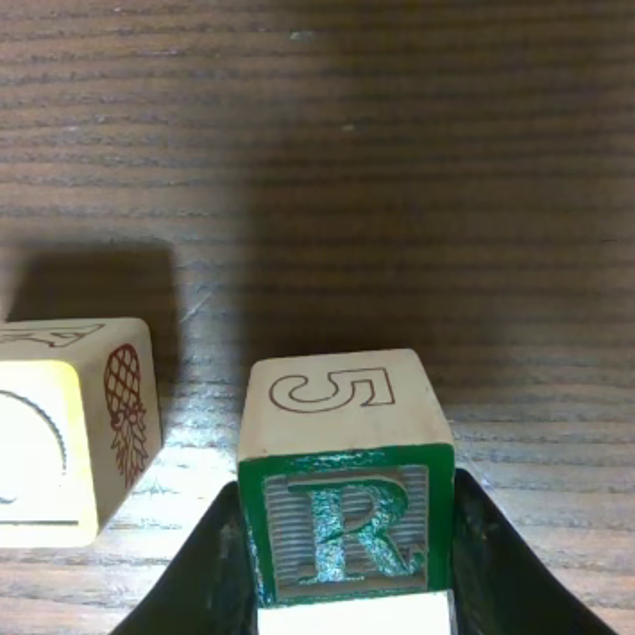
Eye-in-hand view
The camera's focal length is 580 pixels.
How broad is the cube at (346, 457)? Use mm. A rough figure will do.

29

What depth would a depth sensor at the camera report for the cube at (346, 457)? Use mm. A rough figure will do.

76

